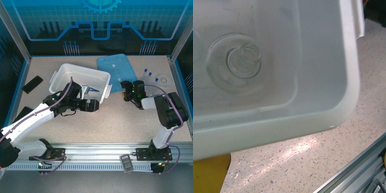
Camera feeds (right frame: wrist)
[request] How far should I advance the hand so its fingertips are level with the white bin located at [349, 80]? (Unit: inches)
[reply] I'd say 1.4 inches.
[request] The white bin located at [349, 80], left of the hand or right of it?
[reply] Should be right.
[request] What vertical correction in the tool frame aligns the tool tip with the white bin located at [349, 80]? (Unit: inches)
[reply] 1.3 inches up relative to the gripper axis.
